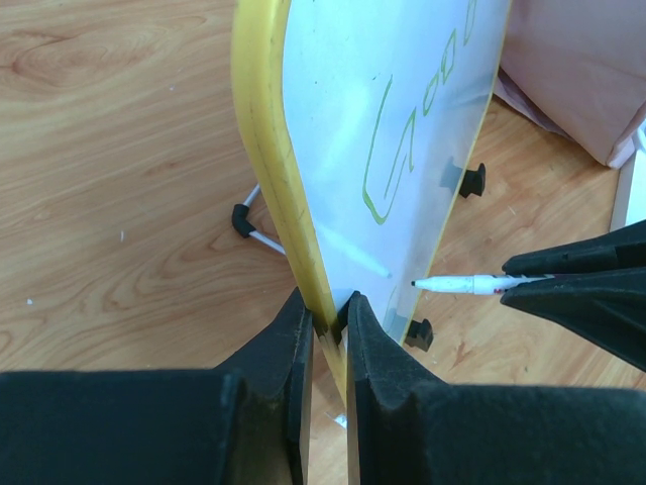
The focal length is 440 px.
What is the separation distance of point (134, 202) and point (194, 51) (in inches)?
5.57

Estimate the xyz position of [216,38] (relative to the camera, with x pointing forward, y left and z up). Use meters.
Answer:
(0.364, 0.089, 0.169)

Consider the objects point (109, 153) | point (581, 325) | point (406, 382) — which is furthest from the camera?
point (109, 153)

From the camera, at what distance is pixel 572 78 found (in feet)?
1.290

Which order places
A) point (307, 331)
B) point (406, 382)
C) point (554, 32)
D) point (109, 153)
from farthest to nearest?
1. point (554, 32)
2. point (109, 153)
3. point (307, 331)
4. point (406, 382)

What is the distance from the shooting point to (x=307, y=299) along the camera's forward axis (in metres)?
0.118

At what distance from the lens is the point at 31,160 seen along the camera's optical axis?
0.280 metres

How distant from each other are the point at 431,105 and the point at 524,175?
1.038 feet

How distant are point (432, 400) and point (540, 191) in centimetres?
47.1

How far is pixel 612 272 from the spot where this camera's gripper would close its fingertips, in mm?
122

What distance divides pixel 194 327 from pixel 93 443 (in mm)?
260

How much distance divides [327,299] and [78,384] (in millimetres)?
89

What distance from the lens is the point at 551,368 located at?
1.220 feet

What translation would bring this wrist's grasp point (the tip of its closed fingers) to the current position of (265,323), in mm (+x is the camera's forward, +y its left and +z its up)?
(149, 41, -35)

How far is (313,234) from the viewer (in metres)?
0.102

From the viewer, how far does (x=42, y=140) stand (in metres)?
0.286

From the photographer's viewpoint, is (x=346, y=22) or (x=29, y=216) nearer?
(x=346, y=22)

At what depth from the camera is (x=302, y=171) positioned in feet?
0.294

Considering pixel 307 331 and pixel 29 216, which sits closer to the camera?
pixel 307 331

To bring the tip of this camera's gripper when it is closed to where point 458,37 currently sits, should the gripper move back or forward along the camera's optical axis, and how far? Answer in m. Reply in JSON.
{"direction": "forward", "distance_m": 0.041}

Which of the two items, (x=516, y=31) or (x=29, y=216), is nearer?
(x=29, y=216)

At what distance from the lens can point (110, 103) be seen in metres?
0.311

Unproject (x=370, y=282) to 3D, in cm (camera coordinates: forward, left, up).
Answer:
(16.0, -1.8, -1.5)

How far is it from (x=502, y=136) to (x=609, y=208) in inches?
6.00

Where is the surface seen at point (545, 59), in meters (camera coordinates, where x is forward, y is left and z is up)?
(0.399, -0.207, 0.170)

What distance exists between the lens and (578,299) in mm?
184

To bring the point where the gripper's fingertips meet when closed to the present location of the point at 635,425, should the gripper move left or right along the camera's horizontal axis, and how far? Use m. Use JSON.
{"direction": "right", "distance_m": 0.021}
